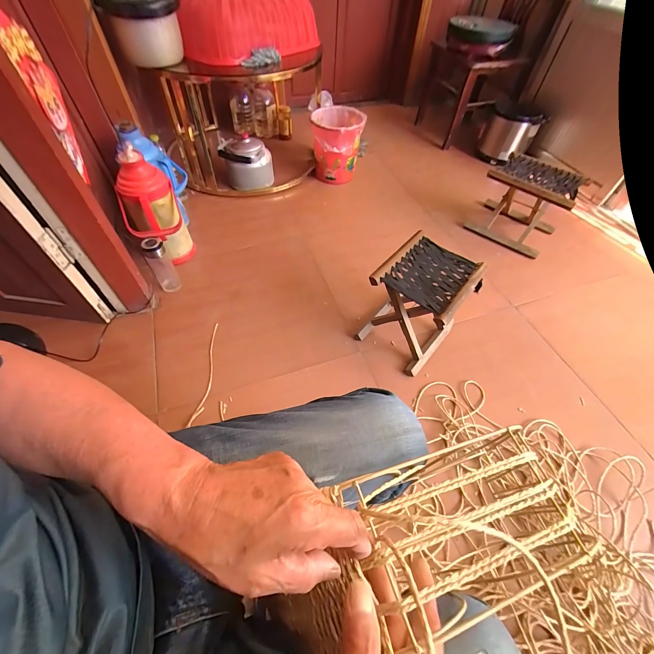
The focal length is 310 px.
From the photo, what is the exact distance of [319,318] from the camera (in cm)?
105.0

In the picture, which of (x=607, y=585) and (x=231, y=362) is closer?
(x=607, y=585)

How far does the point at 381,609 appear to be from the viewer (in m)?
0.232

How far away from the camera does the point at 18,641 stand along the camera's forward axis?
198mm

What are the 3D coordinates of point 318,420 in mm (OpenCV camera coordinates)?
(-10, 111, 372)

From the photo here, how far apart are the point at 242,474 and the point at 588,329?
4.164ft

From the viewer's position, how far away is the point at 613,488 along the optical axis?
0.748 meters

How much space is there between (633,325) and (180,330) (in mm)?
1531

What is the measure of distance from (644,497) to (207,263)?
1.424 meters

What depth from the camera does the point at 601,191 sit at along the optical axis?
1.421 meters

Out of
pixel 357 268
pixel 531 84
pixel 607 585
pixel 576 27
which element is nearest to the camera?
pixel 607 585

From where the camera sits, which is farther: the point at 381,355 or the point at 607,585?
the point at 381,355

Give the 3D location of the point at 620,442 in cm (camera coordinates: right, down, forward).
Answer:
(76.9, 30.1, 81.8)

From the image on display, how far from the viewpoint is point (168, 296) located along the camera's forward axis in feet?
3.552

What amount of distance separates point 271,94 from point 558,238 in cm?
157.4

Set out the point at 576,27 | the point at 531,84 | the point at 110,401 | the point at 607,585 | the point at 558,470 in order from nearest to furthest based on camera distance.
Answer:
the point at 110,401
the point at 607,585
the point at 558,470
the point at 576,27
the point at 531,84

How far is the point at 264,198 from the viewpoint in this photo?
4.628 feet

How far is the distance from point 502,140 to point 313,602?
199.8 centimetres

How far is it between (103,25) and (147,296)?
0.822m

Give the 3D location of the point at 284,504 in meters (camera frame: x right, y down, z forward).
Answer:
(-0.029, 0.122, 0.216)

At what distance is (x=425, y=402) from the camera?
0.876m

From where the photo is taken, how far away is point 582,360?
98.5cm

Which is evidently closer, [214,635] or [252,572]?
[252,572]
